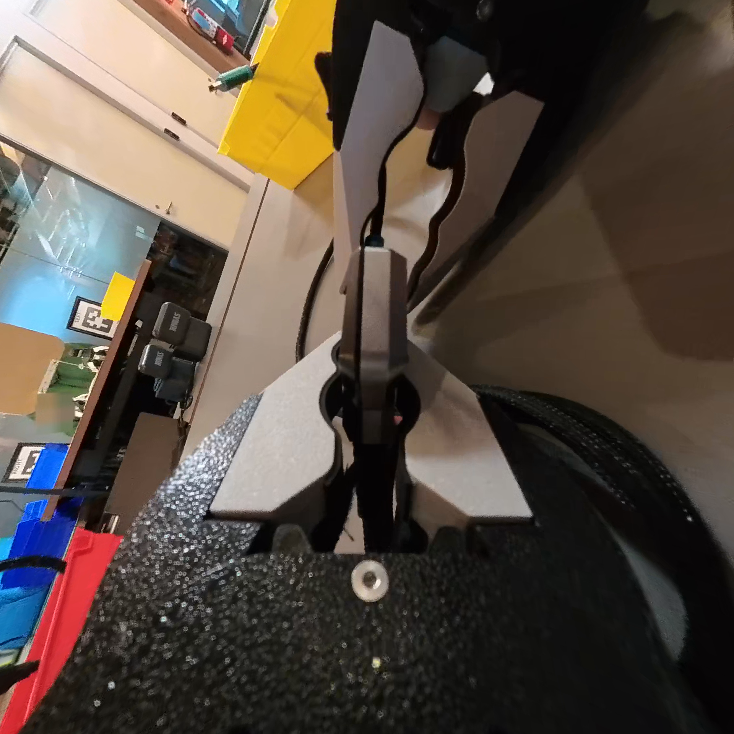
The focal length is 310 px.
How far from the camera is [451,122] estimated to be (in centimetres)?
14.8

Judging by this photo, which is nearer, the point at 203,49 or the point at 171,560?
the point at 171,560

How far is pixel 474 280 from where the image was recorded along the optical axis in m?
0.154

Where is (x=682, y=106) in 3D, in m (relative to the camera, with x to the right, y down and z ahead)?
(0.110, -0.090, 0.107)

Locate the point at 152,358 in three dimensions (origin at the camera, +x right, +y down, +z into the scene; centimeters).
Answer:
(-38.1, -1.5, 54.6)

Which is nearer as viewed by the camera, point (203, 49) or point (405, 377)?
point (405, 377)

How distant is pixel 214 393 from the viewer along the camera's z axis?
17.89 inches

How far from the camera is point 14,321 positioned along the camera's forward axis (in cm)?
276.4

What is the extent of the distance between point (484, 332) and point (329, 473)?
101mm

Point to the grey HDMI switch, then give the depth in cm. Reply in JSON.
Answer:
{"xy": [375, 337], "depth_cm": 7.9}

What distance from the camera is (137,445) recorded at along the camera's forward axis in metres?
0.558

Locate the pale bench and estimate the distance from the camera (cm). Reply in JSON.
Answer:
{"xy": [595, 238], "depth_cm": 11.6}

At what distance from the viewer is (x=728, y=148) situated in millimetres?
94

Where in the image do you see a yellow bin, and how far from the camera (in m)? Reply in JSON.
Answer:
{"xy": [278, 119], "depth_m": 0.333}

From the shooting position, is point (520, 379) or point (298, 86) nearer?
point (520, 379)

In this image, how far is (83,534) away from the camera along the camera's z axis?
0.245 metres

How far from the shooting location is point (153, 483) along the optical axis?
21.84 inches

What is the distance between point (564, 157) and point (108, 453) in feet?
6.228

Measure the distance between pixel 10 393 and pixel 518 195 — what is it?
1850 mm

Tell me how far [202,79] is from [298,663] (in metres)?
5.719
